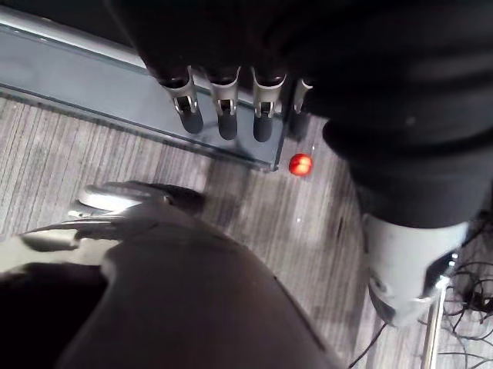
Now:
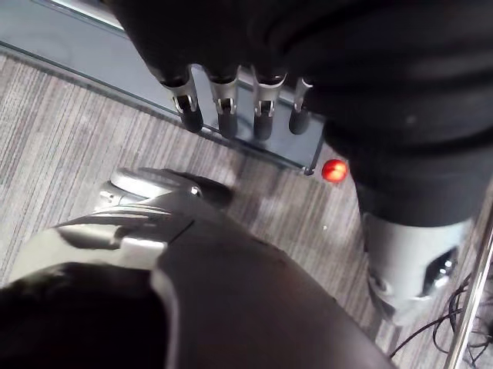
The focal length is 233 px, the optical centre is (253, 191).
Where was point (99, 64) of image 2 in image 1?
[46, 80]
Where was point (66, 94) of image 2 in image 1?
[16, 114]
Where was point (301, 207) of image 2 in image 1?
[274, 204]
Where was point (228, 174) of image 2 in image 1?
[197, 179]
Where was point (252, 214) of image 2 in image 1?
[226, 216]
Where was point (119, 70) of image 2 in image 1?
[68, 84]
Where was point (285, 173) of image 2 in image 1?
[254, 172]
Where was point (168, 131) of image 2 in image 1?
[129, 142]
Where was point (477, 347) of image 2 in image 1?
[455, 315]
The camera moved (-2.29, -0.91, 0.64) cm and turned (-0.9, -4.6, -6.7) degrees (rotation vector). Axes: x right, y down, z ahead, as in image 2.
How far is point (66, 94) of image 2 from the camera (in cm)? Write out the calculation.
In image 1: (16, 114)
Lens distortion: small
Without the rotation = (16, 114) rotated by (0.9, 4.6, 6.7) degrees = (60, 91)
Parallax in x = 60 - 66 = -6 px, too small to triangulate
Estimated depth ≈ 48.3 cm
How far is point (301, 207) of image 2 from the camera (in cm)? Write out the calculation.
In image 1: (274, 204)
Lens distortion: small
Without the rotation = (274, 204) rotated by (0.9, 4.6, 6.7) degrees = (291, 204)
Parallax in x = 291 - 301 = -10 px
Pixels from centre = 291 - 253 = 38 px
Depth = (focal length · move right - pixels from centre · move ahead) / parallax = (233 · (-2.29) - 38 · 0.64) / (-10) = (-533.57 - 24.32) / (-10) = -557.89 / (-10) = 55.8 cm
